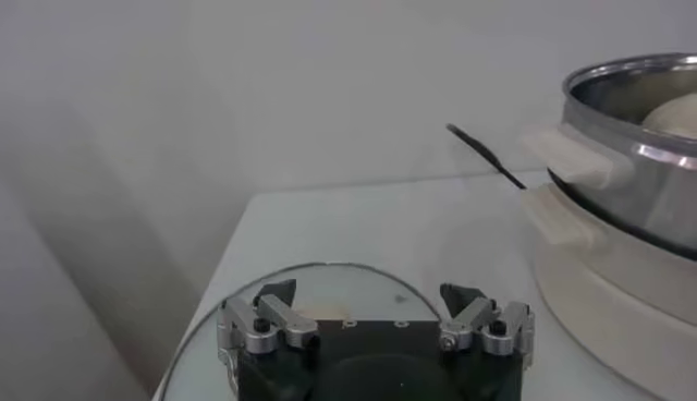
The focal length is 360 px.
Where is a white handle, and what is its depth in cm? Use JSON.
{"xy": [591, 166], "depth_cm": 24.3}
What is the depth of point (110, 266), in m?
0.706
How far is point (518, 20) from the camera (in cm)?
50.3
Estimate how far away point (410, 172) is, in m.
0.618
